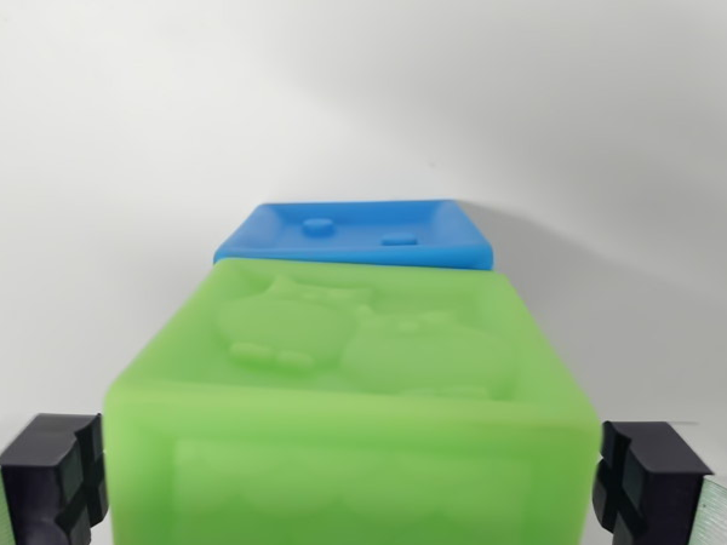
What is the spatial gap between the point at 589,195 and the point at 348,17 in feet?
0.26

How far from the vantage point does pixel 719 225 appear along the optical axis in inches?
6.57

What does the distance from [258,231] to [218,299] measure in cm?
4.4

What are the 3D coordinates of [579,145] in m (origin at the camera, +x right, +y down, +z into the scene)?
(0.057, -0.033, 0.161)

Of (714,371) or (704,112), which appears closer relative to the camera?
(704,112)

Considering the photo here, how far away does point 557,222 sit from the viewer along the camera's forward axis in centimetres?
16.7

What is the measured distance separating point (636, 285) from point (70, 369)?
0.16m

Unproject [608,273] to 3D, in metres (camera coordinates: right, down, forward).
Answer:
(0.068, 0.000, 0.171)

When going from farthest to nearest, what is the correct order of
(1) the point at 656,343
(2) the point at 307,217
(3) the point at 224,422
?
(1) the point at 656,343 > (2) the point at 307,217 > (3) the point at 224,422

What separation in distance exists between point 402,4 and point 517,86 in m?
0.04

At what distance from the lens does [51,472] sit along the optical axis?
0.09 metres

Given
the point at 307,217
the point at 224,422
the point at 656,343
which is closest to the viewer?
the point at 224,422

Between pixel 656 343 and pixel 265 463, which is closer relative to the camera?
pixel 265 463

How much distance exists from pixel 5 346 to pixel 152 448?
0.450 feet

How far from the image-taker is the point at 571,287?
172mm

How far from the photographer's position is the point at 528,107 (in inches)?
6.24

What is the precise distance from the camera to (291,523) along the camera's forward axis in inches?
2.76

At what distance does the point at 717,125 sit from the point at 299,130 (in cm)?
10.8

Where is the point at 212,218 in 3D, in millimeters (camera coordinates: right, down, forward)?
(-41, -15, 167)

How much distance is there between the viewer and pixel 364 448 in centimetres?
6.8

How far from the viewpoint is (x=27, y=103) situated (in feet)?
0.52

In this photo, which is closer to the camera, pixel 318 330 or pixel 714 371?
pixel 318 330

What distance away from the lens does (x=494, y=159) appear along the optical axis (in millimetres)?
162
